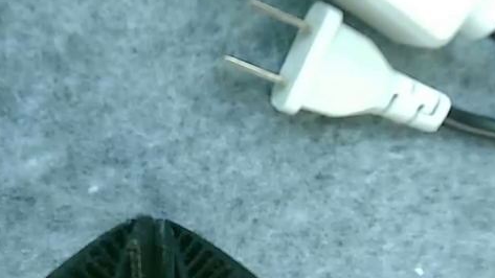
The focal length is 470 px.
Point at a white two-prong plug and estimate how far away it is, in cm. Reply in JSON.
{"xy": [337, 75], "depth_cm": 10.1}
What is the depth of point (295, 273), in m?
0.126
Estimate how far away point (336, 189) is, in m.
0.120
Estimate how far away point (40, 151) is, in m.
0.115
